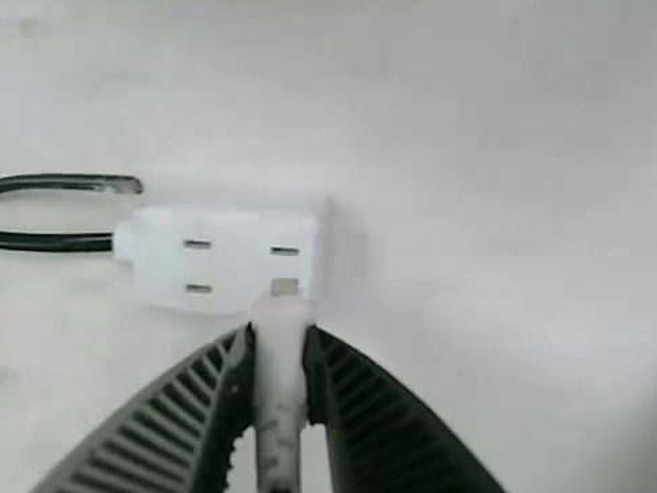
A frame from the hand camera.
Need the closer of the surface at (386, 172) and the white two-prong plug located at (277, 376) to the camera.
The white two-prong plug located at (277, 376).
